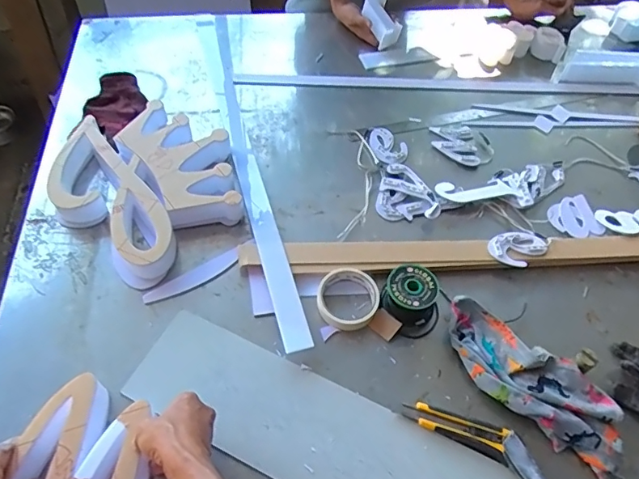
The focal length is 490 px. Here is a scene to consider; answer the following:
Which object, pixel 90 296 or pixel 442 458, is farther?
pixel 90 296

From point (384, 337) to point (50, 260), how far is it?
51.1cm

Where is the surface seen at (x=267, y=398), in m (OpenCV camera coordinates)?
(-0.067, 0.205, 0.633)

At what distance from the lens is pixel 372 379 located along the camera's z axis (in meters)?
0.664

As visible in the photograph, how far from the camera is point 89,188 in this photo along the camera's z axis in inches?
33.15

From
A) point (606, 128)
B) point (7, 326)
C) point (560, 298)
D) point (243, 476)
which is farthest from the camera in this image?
point (606, 128)

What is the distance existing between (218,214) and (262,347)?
241 millimetres

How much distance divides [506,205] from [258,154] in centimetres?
45.0

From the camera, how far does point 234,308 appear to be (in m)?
0.714

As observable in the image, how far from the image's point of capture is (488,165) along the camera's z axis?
908 millimetres

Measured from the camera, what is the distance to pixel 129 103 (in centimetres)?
94.6

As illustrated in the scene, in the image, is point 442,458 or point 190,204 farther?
point 190,204

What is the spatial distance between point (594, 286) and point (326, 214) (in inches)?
17.45

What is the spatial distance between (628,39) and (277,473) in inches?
48.77

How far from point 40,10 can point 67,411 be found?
63.73 inches

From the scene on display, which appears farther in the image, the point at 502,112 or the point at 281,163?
the point at 502,112

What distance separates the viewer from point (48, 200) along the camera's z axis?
80.3cm

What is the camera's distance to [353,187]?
0.868 metres

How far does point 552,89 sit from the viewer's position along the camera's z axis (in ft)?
3.528

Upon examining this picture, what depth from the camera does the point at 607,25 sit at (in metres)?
1.240

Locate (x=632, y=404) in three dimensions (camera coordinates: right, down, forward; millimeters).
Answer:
(417, 220, 653)

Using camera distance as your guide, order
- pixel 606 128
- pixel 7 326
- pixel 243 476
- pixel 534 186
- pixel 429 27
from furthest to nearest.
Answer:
pixel 429 27, pixel 606 128, pixel 534 186, pixel 7 326, pixel 243 476

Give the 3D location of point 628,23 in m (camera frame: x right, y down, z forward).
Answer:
(0.729, -0.508, 1.156)
